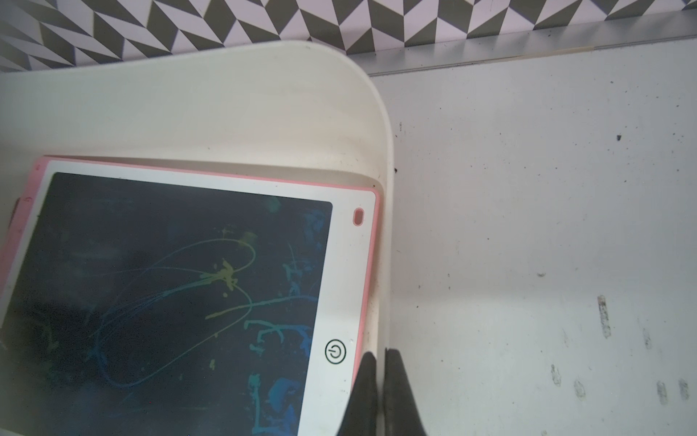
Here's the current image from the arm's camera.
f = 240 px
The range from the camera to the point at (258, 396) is 14.0 centimeters.
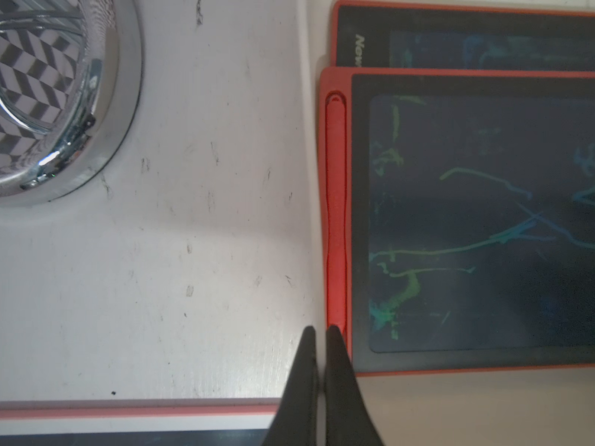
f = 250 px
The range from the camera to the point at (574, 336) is 15.2 centimeters.
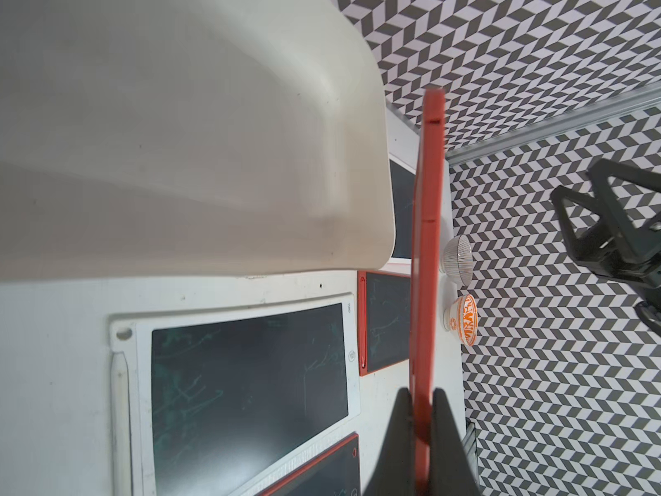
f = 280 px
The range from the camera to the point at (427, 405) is 7.1 centimeters.
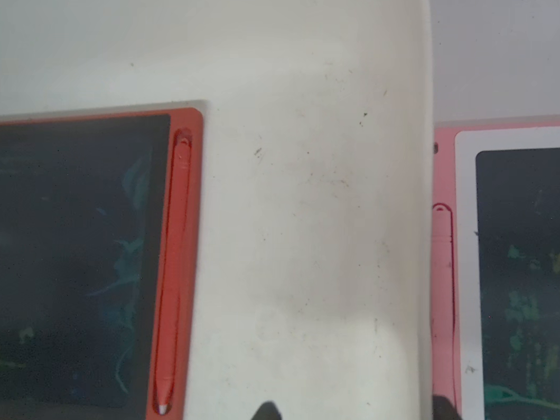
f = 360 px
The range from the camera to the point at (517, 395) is 13.2 centimeters.
